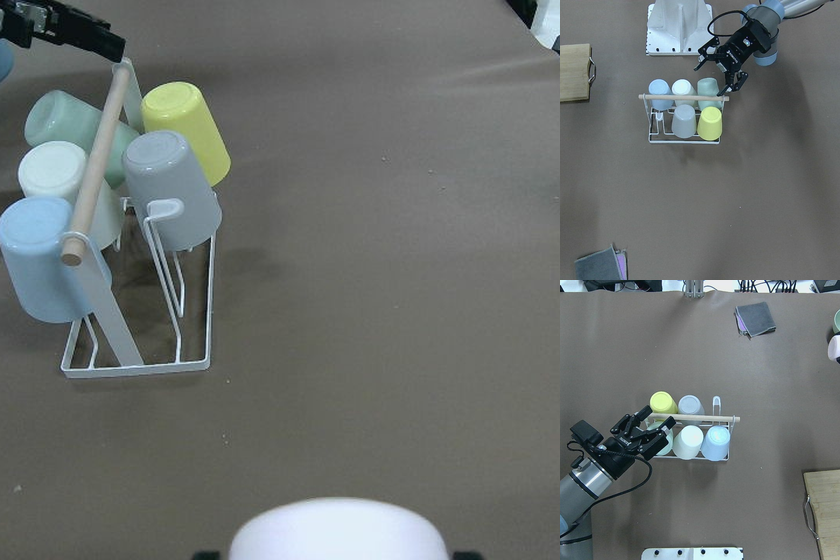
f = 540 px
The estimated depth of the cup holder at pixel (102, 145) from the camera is 42.6 centimeters.
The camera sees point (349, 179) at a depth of 64.8 centimeters.
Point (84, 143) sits 49.1 centimeters from the camera.
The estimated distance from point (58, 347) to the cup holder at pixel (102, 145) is 20.5 centimeters.
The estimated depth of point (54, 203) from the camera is 40.5 centimeters.
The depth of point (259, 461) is 43.4 centimeters.
